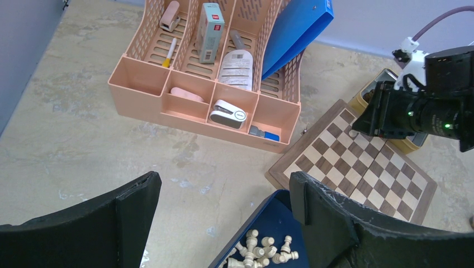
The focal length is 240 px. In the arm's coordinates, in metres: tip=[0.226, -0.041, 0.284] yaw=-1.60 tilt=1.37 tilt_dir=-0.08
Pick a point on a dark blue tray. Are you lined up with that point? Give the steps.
Dark blue tray: at (270, 220)
Where the gripper would land if lowered vertically: (191, 238)
Offset right in the picture: about 0.133 m
Offset up in the picture: about 0.033 m
Picture right, in the arm's axes = (cos(yaw), sin(yaw)) = (cos(-1.60), sin(-1.60)) = (-0.029, -1.000)
Picture up, in the arm's axes = (-sin(yaw), cos(yaw)) = (1.000, -0.029)
Move = offset right * picture right + offset up * picture up = 0.133 * (-0.029, -1.000) + 0.033 * (1.000, -0.029) = (0.029, -0.134) m
Goal = tip + move = (0.226, -0.041) + (0.029, -0.134) = (0.255, -0.175) m
Length of the move = sqrt(0.029^2 + (-0.134)^2) = 0.137 m
Lined up (within 0.02 m)? 0.137 >= 0.02, so no
